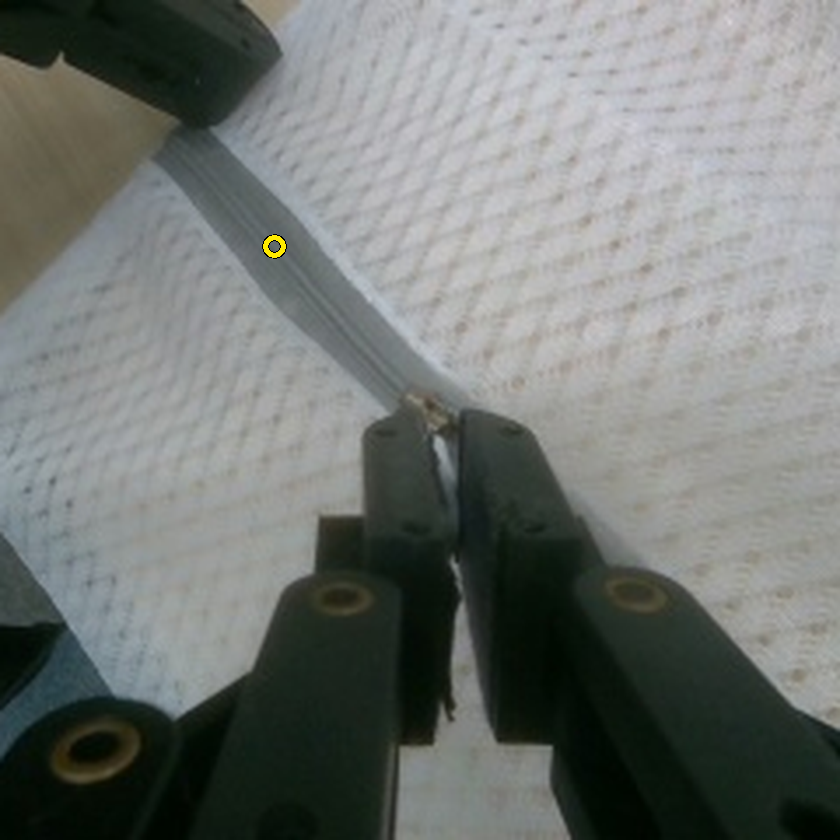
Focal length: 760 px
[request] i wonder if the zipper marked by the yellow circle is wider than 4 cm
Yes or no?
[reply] no
